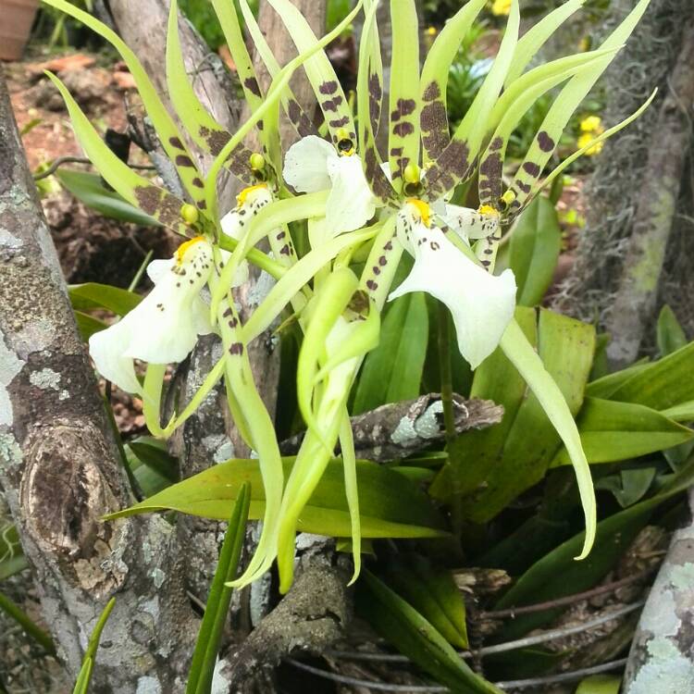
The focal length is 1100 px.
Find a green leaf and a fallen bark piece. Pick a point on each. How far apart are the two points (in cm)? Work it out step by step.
Green leaf: pixel (324, 505), depth: about 47.7 cm
Fallen bark piece: pixel (409, 427), depth: about 49.2 cm
Difference across the image: about 5.0 cm
Depth difference = 49.2 - 47.7 = 1.5 cm
Straight-line distance = sqrt(difference across the image^2 + depth difference^2) = sqrt(5.0^2 + 1.5^2) = 5.2 cm
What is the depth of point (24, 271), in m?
0.448
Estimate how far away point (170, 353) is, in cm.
37.2
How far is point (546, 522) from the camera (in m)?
0.547
